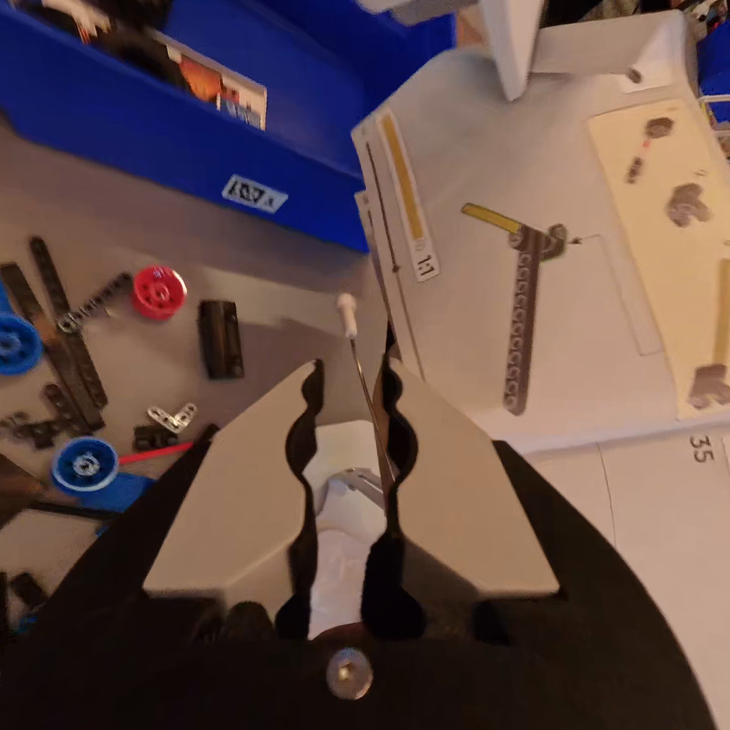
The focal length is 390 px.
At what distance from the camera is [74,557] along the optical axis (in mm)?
215

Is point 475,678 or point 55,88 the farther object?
point 55,88

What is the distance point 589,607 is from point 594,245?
0.13 meters

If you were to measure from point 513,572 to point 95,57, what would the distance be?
0.24 meters

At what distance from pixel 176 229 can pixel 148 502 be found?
0.857ft

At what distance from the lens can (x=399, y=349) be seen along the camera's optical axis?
159 millimetres

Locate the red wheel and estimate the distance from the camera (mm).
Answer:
(159, 293), 259 mm

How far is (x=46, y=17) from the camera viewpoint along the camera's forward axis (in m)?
0.22

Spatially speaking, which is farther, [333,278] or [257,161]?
[333,278]

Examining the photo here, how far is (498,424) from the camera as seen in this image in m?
0.14

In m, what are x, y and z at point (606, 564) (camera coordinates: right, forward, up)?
(0.041, 0.066, -0.034)

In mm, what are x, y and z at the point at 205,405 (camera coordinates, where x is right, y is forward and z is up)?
(-115, 277, -30)

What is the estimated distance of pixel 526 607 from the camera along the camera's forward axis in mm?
58

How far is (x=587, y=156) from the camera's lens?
0.502 ft

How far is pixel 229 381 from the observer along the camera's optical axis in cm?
29.1

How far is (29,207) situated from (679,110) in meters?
0.32

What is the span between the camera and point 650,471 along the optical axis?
147 millimetres

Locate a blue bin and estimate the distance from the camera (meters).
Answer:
[138,124], 0.220 meters

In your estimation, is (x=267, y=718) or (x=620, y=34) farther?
(x=620, y=34)
